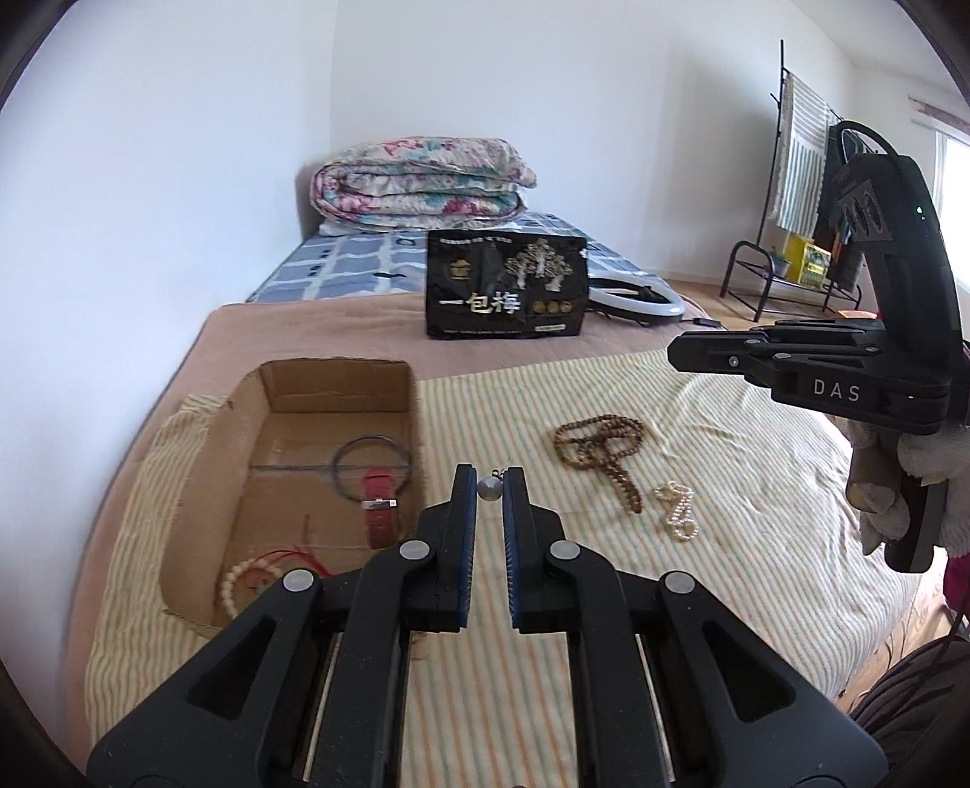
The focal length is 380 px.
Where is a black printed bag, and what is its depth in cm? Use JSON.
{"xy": [507, 291], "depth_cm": 51.0}
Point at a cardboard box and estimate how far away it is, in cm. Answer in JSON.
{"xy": [340, 379], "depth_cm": 34.9}
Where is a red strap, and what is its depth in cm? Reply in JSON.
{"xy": [381, 507], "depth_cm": 22.3}
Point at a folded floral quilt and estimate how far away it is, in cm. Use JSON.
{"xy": [419, 182], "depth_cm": 106.5}
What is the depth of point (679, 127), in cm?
144.9
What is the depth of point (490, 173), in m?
1.067
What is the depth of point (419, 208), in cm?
110.5
